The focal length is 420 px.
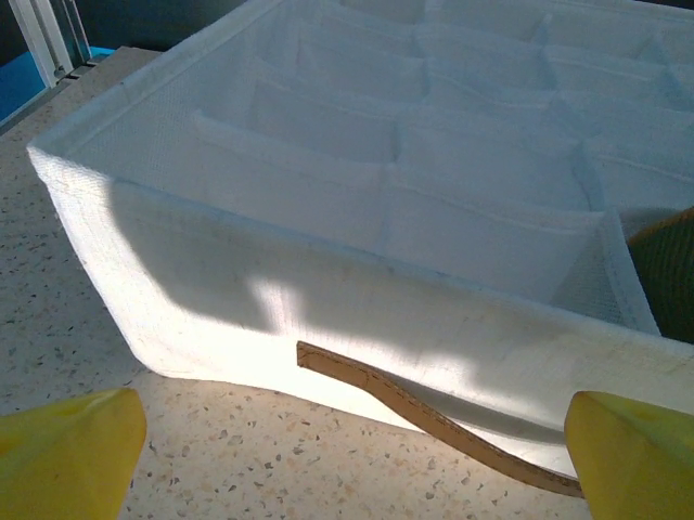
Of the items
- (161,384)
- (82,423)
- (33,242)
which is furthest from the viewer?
(33,242)

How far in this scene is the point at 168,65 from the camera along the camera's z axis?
6.05 inches

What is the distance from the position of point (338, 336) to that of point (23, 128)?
1.044ft

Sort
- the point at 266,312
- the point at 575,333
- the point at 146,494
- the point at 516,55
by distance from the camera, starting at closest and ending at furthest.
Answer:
the point at 575,333, the point at 266,312, the point at 146,494, the point at 516,55

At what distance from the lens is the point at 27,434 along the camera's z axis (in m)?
0.070

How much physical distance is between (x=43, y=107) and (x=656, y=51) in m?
0.459

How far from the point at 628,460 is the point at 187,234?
10.5 cm

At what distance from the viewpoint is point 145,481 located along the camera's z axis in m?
0.153

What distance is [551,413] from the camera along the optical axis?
0.406ft

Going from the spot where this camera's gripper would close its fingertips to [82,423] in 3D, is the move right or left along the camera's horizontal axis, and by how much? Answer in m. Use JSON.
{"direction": "left", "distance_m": 0.049}

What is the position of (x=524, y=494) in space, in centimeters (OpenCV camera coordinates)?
(6.9, 9.2, 16.3)

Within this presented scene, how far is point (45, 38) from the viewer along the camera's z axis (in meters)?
0.391

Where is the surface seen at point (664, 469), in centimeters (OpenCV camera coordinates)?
(4.9, 3.3, 6.5)

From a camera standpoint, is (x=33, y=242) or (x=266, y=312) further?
(x=33, y=242)

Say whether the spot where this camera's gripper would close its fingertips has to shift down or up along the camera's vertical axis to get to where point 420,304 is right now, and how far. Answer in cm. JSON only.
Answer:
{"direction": "up", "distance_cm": 2.3}

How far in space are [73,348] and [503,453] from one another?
0.603 feet

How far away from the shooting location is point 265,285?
0.375 feet

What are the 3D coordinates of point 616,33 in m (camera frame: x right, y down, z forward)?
(0.194, -0.163, 0.300)

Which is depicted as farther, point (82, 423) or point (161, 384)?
point (161, 384)

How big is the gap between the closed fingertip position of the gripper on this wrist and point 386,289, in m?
0.030

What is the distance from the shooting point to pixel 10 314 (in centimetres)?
19.6

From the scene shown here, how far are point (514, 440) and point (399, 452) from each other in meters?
0.049

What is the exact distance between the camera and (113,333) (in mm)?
194

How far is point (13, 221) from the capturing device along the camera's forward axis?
0.239 metres

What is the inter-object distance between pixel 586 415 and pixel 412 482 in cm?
9.7

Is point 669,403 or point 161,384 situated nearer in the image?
point 669,403

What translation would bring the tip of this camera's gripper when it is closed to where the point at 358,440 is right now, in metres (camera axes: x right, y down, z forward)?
(0.003, 0.039, 0.078)
